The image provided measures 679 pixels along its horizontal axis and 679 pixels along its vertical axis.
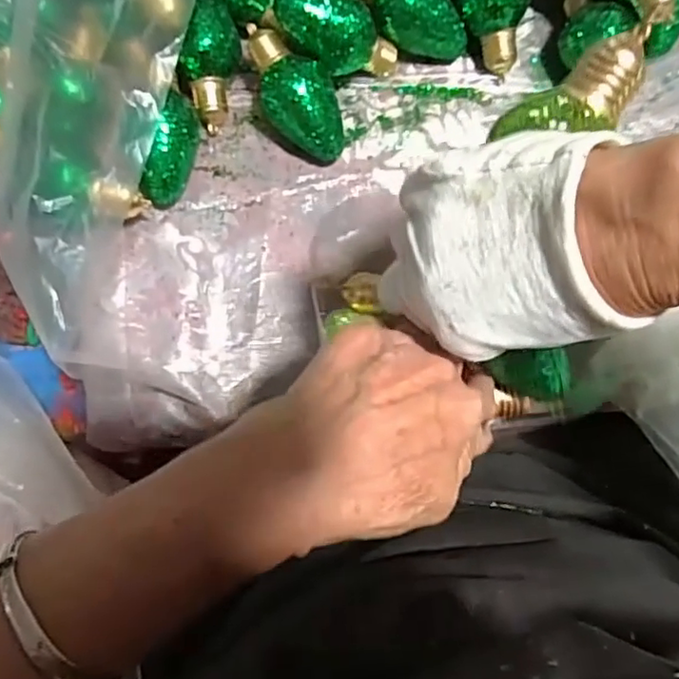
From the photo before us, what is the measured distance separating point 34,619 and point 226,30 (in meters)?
0.39

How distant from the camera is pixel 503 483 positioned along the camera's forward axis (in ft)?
1.23

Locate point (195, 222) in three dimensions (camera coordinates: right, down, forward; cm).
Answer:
(-10.2, -8.3, 43.9)

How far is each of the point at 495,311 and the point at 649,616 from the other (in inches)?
4.85

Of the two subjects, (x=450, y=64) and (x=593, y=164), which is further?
(x=450, y=64)

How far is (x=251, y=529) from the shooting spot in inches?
7.94

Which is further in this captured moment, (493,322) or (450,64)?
(450,64)

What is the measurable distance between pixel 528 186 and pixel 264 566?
15.4 cm

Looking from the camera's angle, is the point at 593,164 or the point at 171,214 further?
the point at 171,214

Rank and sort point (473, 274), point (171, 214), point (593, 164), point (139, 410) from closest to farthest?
point (593, 164)
point (473, 274)
point (139, 410)
point (171, 214)

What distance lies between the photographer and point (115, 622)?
19.4 centimetres

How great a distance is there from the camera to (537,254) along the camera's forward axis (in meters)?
0.21

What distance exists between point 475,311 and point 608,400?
24.8 centimetres

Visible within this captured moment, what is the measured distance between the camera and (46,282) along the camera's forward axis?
0.32m

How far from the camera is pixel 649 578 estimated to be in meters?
0.26

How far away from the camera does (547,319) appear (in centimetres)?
21.5

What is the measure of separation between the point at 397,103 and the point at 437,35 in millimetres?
53

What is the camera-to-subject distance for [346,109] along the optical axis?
1.529 ft

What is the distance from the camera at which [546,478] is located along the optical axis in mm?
387

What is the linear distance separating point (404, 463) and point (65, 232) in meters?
0.21

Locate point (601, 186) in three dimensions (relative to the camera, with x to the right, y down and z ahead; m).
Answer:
(0.081, -0.047, 0.190)

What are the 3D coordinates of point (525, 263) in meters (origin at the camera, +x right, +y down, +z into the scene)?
(0.063, -0.026, 0.210)

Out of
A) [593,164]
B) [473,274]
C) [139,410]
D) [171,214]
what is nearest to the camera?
[593,164]
